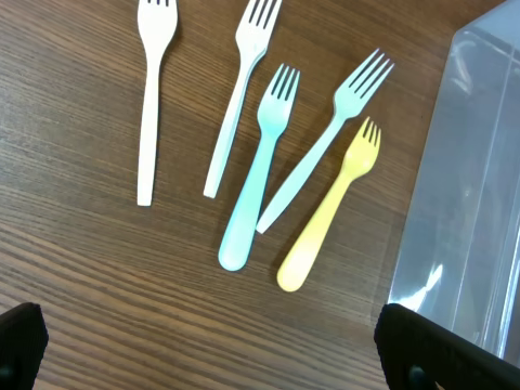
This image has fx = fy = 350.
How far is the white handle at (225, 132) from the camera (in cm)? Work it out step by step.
Physical span ≈ 11.1 cm
Endpoints: (206, 195), (250, 57)
Apparent span = √((250 - 206)² + (195 - 57)²) = 145 px
Depth = focal length × physical span / apparent span = 350 × 11.1 / 145 = 26.8 cm
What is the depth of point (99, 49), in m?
0.25
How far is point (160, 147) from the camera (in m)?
0.25
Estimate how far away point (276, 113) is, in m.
0.27
